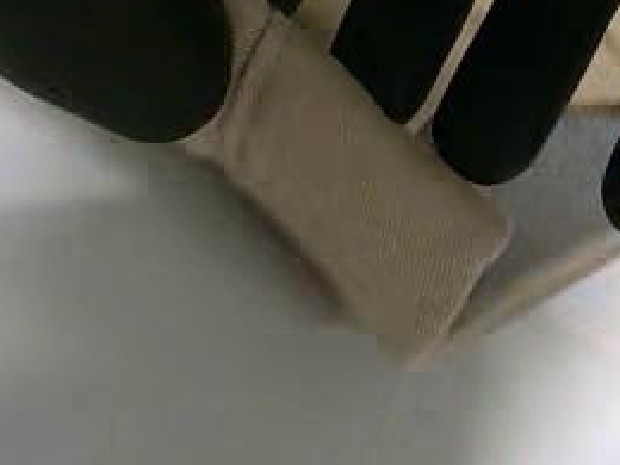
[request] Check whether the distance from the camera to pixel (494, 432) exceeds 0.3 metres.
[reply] No.
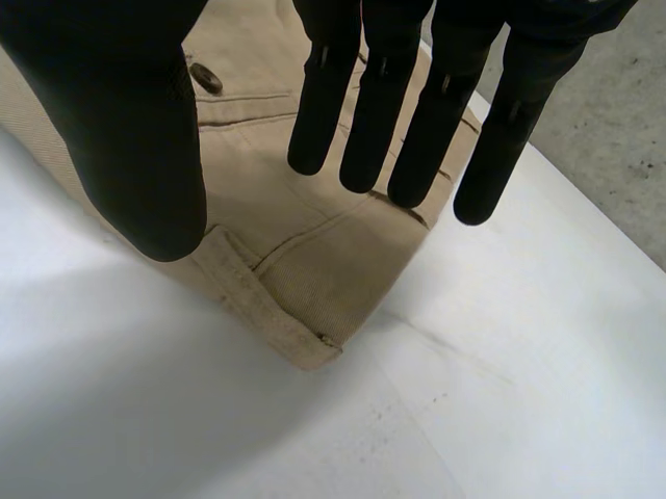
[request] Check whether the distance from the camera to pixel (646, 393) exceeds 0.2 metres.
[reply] Yes.
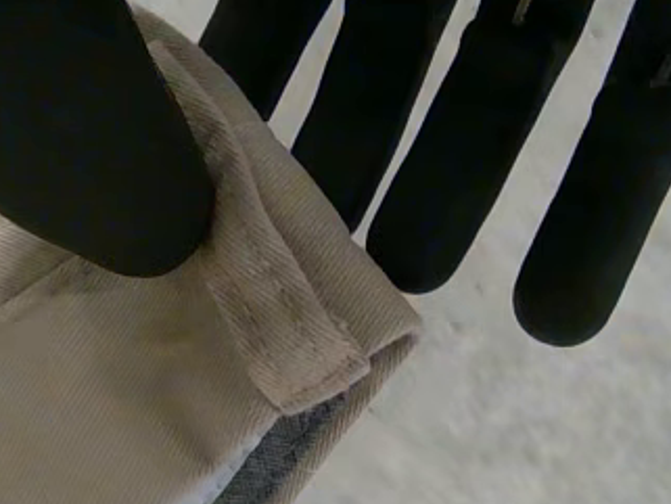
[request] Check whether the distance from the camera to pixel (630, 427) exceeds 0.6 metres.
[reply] No.
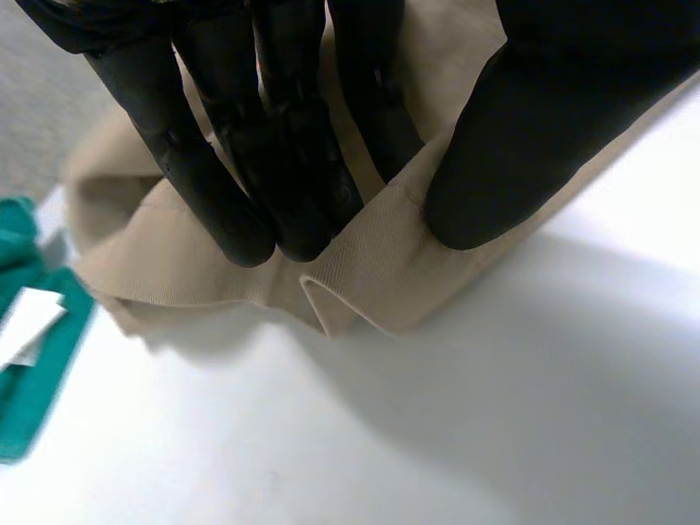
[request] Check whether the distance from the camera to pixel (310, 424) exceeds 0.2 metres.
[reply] No.
